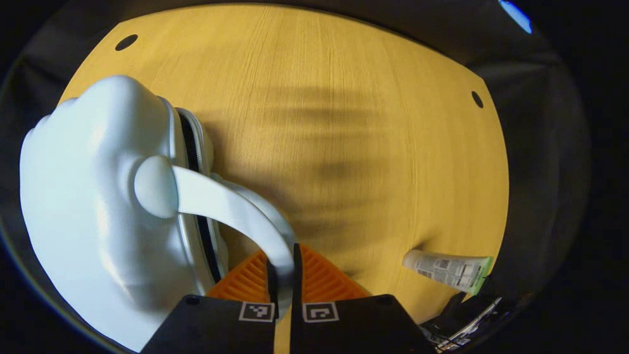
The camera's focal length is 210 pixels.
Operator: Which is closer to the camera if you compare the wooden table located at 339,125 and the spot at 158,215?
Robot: The spot at 158,215.
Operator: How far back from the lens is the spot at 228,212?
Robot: 8.7 centimeters.
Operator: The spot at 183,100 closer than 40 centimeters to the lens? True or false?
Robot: True.
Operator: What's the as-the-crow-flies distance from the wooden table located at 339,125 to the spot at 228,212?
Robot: 16.4 centimeters.
